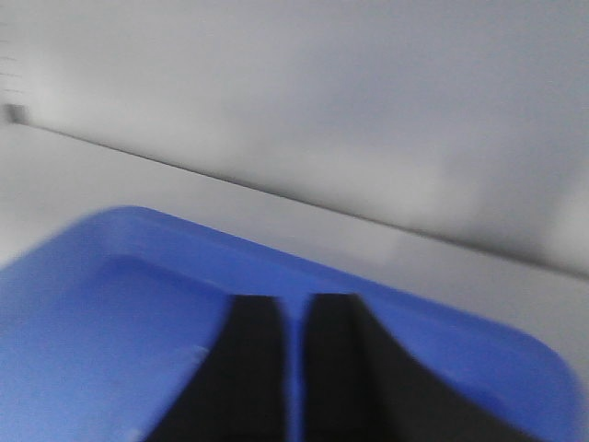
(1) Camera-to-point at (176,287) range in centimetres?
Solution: 31.7 centimeters
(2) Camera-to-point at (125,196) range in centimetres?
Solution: 43.0 centimeters
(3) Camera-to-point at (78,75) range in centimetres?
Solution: 46.9 centimeters
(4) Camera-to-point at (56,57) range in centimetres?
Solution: 47.1 centimeters
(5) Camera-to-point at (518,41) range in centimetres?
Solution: 27.8 centimeters
